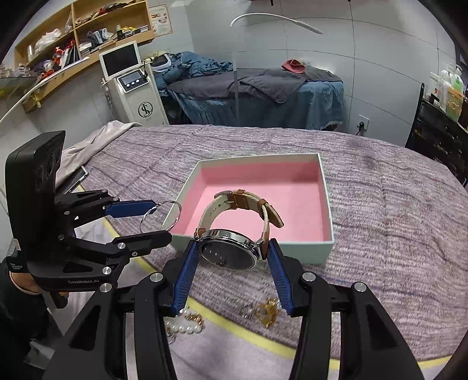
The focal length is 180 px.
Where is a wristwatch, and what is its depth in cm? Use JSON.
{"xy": [226, 248], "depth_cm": 11.1}
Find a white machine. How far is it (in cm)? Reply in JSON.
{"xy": [130, 87], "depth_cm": 104.4}
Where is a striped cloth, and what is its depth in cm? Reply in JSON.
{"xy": [377, 190], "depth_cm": 21.5}
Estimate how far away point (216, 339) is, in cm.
14.3
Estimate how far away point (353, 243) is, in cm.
18.0
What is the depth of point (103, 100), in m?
1.284
